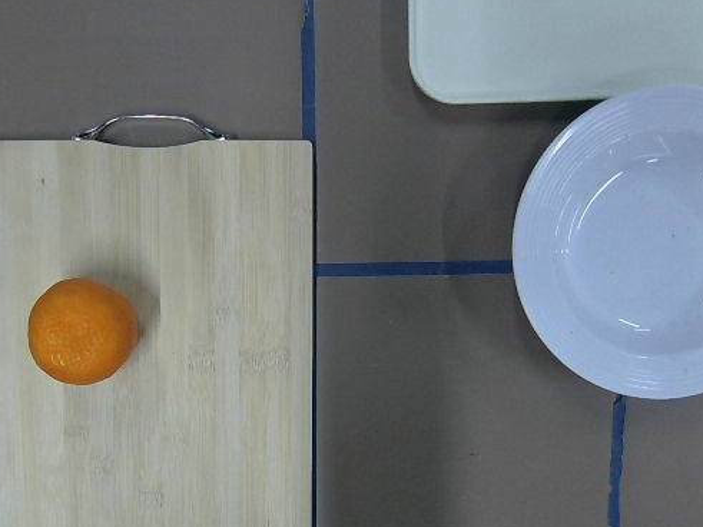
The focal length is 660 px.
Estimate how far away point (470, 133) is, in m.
0.497
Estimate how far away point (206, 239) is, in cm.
49.1
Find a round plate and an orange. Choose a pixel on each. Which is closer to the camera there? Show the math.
Round plate: at (623, 242), depth ≈ 50.0 cm
Orange: at (82, 328), depth ≈ 43.3 cm
Depths: 43.3 < 50.0
Closer: orange
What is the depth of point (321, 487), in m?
0.523
